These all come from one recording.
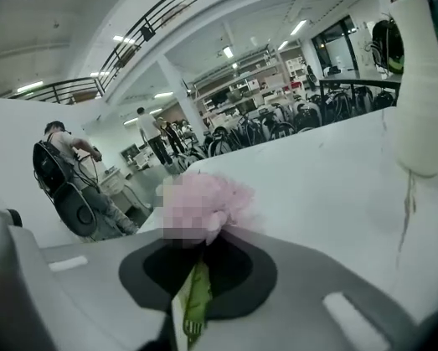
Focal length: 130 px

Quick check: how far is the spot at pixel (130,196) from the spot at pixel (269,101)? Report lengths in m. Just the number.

3.45

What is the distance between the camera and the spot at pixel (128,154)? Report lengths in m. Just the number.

4.17

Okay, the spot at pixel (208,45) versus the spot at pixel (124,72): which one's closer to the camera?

spot at pixel (124,72)

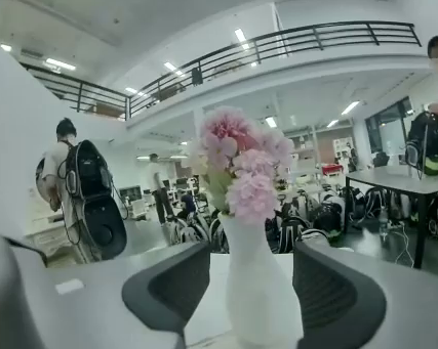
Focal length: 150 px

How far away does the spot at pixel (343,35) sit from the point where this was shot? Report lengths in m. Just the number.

1.69

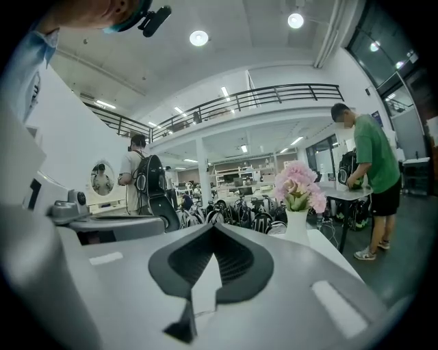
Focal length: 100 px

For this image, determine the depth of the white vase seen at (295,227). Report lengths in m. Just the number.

0.21

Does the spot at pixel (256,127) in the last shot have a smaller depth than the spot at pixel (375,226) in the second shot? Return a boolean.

false

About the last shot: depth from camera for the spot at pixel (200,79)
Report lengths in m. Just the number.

3.12

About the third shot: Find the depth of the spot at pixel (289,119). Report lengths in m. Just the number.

2.22

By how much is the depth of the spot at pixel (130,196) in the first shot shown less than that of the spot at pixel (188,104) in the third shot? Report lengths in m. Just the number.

3.48

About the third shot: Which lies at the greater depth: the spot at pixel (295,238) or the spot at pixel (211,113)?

spot at pixel (211,113)

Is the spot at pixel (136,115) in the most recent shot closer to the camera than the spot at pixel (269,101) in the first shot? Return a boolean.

false

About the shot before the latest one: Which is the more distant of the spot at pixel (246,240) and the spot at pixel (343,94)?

spot at pixel (343,94)

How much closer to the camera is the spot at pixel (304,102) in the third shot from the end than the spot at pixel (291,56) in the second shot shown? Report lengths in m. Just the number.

0.60

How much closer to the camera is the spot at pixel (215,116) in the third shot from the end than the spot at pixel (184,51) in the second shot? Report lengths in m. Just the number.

1.77

